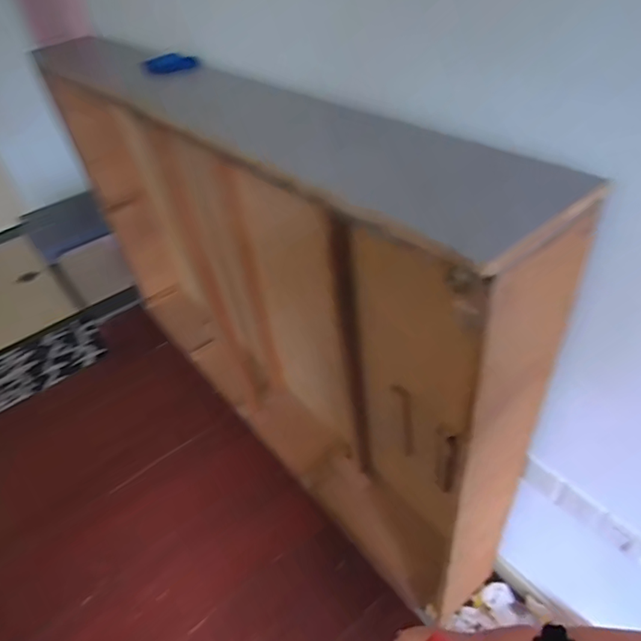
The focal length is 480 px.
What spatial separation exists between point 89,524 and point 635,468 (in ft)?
5.535

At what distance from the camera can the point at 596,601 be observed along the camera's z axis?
1075 mm

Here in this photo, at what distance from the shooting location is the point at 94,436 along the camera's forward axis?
6.136 feet

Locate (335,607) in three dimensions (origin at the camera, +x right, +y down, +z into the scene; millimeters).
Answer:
(56, 1047, 1739)

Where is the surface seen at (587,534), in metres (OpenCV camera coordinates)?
(0.558, 0.447, 0.997)

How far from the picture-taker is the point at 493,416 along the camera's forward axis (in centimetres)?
89.6

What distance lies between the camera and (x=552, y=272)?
2.262 feet

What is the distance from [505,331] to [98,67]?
182.4cm

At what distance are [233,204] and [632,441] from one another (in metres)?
1.286

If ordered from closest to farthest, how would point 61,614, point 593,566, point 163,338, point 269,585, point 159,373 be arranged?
point 593,566, point 61,614, point 269,585, point 159,373, point 163,338

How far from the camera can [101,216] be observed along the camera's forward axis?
2.293m

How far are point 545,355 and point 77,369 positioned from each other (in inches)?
84.74

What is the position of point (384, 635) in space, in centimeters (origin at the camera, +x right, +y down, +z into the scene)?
(22.7, 111.4, 168.7)

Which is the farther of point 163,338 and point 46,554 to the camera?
point 163,338

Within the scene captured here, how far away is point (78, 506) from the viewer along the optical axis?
5.618 feet

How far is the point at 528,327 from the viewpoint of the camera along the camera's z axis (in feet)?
2.560

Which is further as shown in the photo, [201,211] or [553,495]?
[201,211]

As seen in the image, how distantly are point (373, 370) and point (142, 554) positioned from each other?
112.7 cm

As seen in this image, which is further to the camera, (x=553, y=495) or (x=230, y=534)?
(x=230, y=534)

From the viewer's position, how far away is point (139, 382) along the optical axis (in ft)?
6.795

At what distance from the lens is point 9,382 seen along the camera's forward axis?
2266mm

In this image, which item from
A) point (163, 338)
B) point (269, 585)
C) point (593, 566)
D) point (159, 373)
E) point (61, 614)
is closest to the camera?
point (593, 566)

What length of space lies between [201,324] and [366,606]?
134.0 cm
